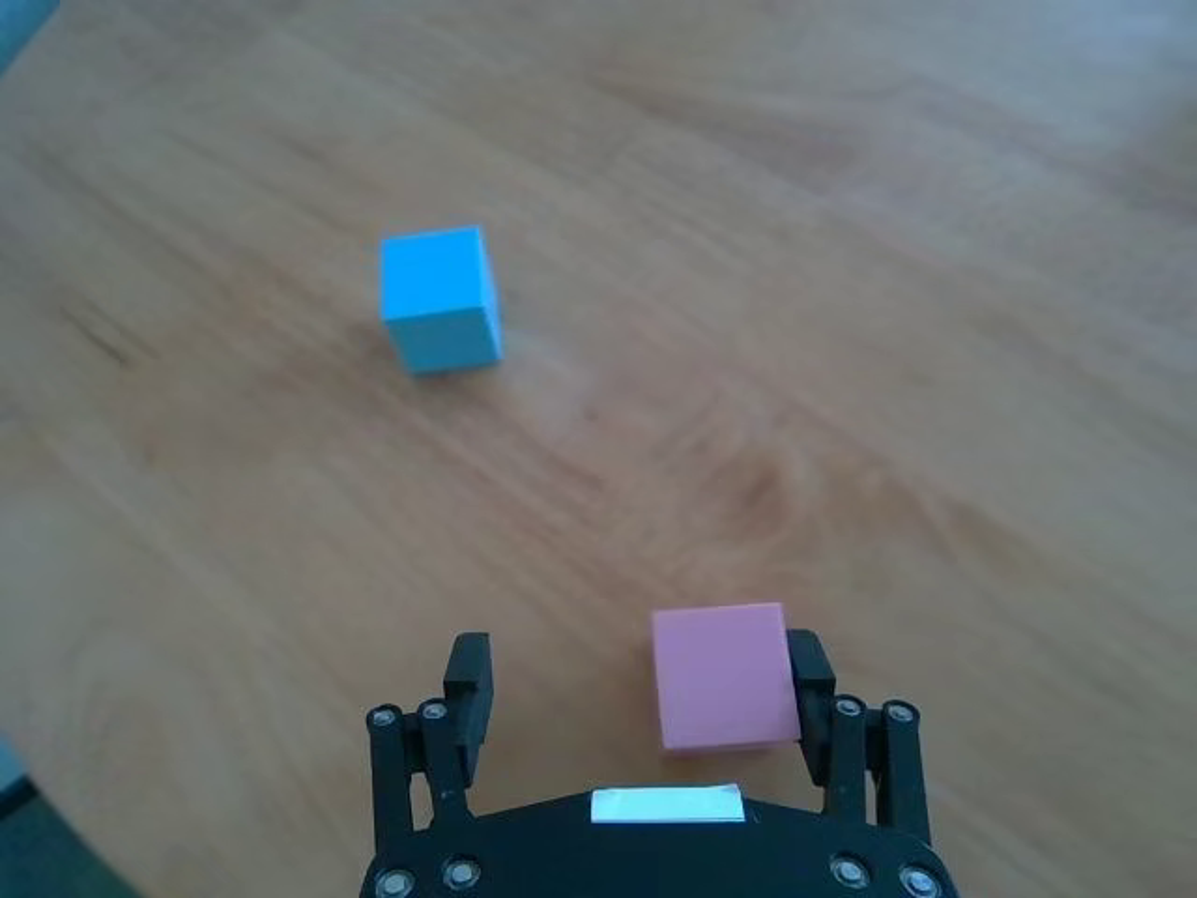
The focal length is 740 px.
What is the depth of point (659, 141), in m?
0.27
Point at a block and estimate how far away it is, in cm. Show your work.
Pixel: (724, 683)
Endpoints: (719, 609), (731, 749)
Apparent size = √((731 − 719)² + (749 − 609)²) = 141 px
Actual size ≈ 3.0 cm
Depth = focal length × actual size / apparent size = 740 × 3.0 / 141 = 15.7 cm
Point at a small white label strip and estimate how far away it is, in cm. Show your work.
Pixel: (707, 803)
Endpoints: (591, 803), (741, 803)
Apparent size = 741 − 591 = 150 px
Actual size ≈ 2.2 cm
Depth = focal length × actual size / apparent size = 740 × 2.2 / 150 = 10.9 cm
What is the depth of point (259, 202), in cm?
26.7
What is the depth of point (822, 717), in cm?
14.7
